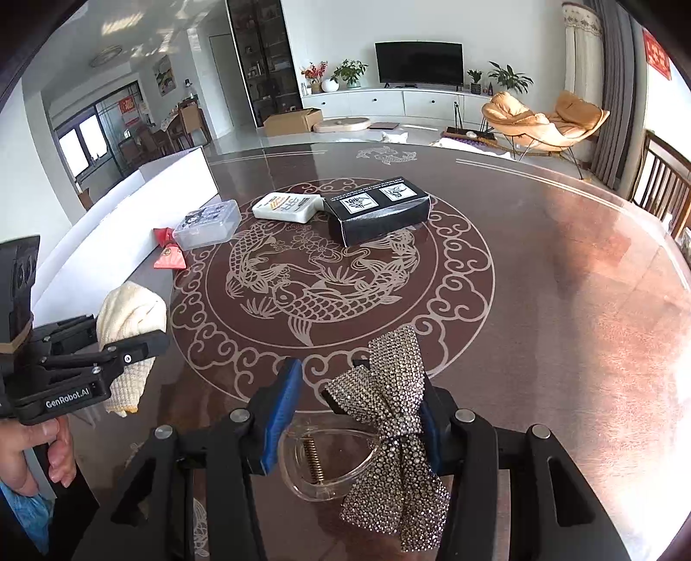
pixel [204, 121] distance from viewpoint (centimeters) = 323
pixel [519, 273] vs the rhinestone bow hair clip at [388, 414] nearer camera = rhinestone bow hair clip at [388, 414]
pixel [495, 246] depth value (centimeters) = 24
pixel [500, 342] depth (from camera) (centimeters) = 17
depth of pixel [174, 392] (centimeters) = 18
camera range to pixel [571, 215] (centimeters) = 26
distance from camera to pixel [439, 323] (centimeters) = 19
